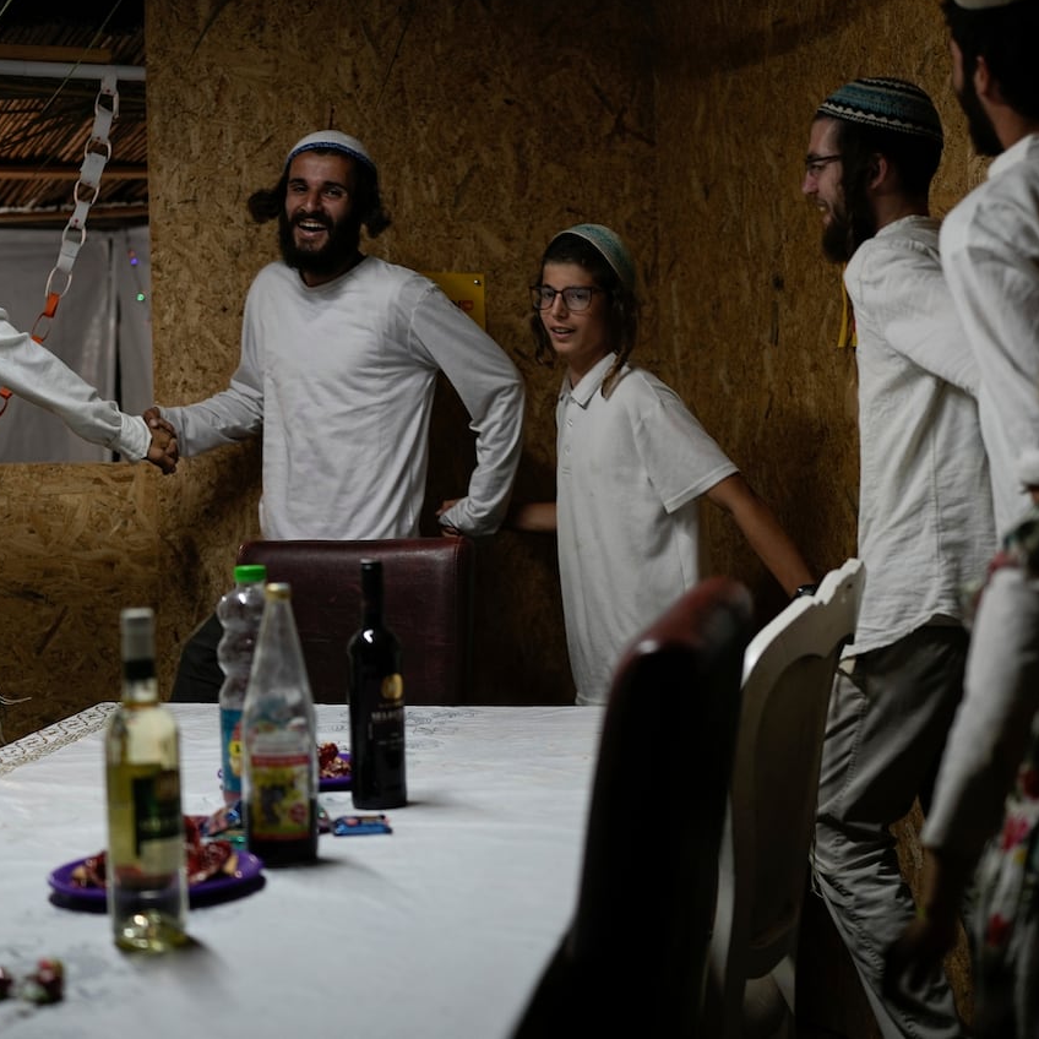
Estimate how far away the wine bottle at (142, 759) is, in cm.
122.2
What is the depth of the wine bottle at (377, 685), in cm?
173.1
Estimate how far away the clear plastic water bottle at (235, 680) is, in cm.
171.9
